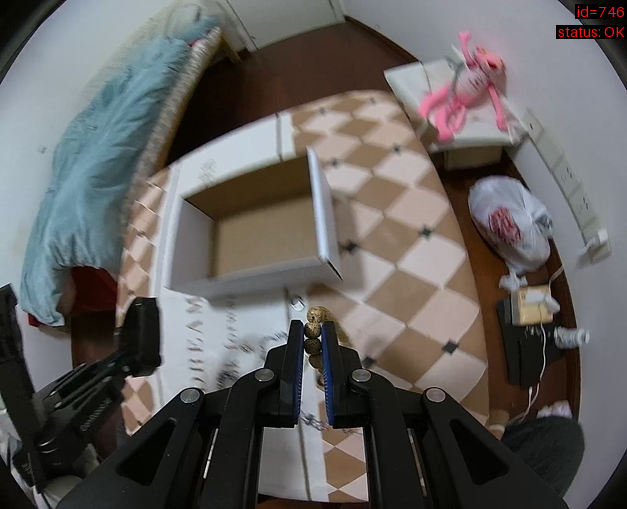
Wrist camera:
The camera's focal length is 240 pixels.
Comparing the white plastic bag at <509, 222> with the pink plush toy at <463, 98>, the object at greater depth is the pink plush toy.
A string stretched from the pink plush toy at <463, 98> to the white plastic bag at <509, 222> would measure 42.7 cm.
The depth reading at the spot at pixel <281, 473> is 20.3 cm.
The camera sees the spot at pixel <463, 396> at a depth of 17.7 cm.
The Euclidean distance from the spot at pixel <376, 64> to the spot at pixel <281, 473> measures 166.7 cm.
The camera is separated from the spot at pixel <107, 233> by 38.6 cm.
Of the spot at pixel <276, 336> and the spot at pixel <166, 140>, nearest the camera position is the spot at pixel <276, 336>.
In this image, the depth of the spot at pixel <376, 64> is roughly 99.2 cm.
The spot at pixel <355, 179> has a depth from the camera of 27.9 cm.
